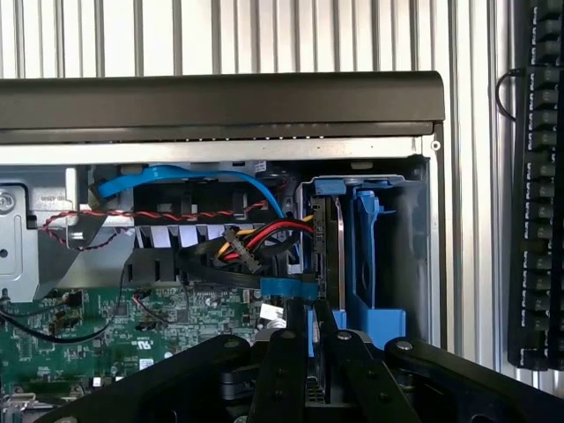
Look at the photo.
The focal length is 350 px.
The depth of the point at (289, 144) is 0.18 m.
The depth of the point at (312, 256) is 0.21 m.
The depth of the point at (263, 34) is 0.35 m.
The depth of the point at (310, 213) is 0.20 m.
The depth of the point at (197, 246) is 0.24 m.
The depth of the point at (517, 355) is 0.34 m.
